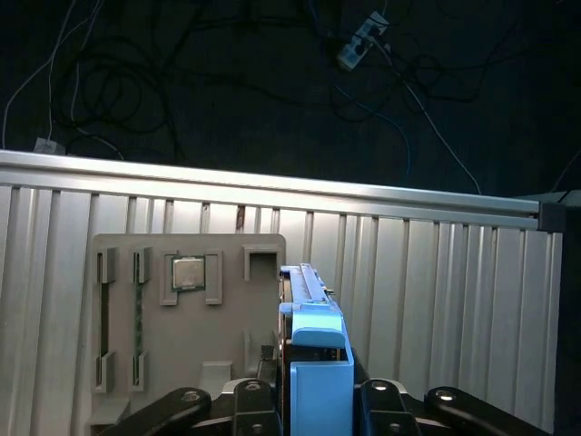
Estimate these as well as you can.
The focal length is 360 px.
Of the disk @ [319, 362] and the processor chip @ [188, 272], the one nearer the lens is the disk.
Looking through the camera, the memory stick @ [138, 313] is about 15 inches away.
